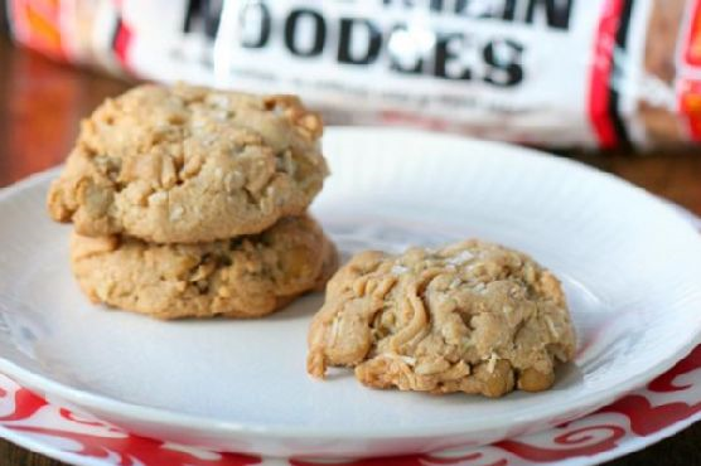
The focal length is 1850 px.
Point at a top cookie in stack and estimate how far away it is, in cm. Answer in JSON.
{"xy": [194, 203], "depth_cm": 43.7}
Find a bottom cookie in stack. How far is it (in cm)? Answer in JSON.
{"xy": [207, 271], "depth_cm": 45.6}
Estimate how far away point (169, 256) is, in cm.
45.5
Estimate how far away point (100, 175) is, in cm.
44.6
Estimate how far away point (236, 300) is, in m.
0.457
